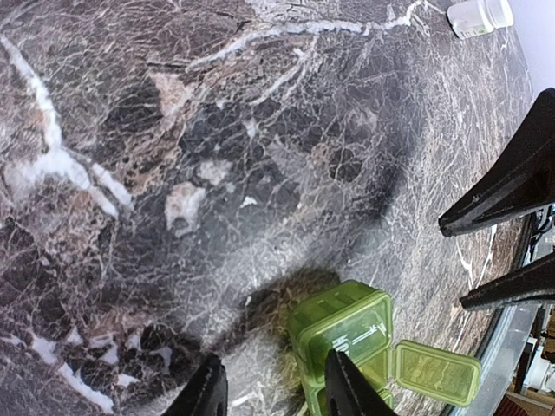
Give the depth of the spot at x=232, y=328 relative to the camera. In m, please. Roughly 0.101 meters from the viewpoint.
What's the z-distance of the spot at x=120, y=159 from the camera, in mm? It's roughly 79 millimeters from the lens.
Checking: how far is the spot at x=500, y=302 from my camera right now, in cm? Close to 8.4 centimeters.
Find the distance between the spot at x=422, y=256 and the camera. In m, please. Looks like 0.162 meters.
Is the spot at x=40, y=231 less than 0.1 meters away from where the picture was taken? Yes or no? Yes.
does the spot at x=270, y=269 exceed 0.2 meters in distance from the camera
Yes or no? No.
